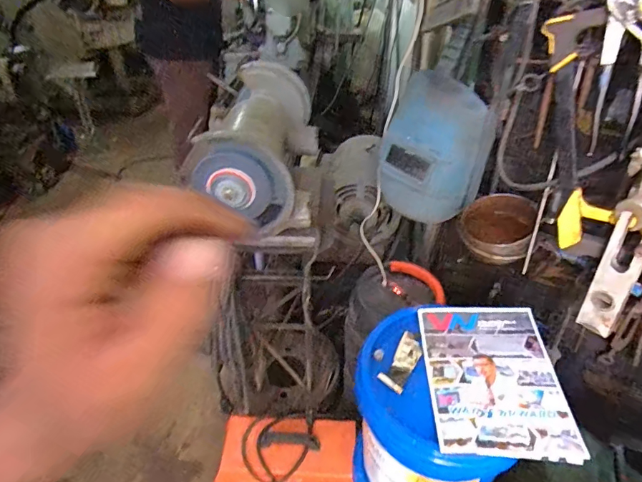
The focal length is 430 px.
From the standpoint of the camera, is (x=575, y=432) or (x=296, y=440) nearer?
(x=575, y=432)

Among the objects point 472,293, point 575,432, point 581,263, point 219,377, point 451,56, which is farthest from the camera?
point 219,377

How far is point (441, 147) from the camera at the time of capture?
32.88 inches

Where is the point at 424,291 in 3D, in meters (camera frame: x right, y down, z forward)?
(0.284, 0.137, 1.177)

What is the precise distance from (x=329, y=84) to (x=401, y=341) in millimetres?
2150

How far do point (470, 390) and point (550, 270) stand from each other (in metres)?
0.354

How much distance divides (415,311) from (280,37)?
1.774m

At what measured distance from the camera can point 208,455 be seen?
1467 mm

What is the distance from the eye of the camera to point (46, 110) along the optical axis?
232.3 cm

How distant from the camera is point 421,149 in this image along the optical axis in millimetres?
864

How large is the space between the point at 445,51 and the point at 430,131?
14.2cm

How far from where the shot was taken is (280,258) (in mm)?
1322

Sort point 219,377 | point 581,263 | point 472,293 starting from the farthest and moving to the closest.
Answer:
point 219,377
point 472,293
point 581,263

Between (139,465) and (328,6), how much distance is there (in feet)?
7.683

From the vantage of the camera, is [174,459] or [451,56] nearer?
[451,56]

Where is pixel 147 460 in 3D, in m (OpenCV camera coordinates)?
(-0.612, 0.776, 1.512)

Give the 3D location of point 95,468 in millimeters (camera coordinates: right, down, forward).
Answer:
(-751, 756, 1425)

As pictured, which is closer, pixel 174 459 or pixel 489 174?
pixel 489 174

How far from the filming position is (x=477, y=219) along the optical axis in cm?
93.4

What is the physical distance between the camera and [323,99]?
264.9 centimetres

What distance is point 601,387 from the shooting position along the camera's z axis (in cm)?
93.8

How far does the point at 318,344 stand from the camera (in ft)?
4.967

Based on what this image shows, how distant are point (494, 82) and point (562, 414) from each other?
57.9 cm
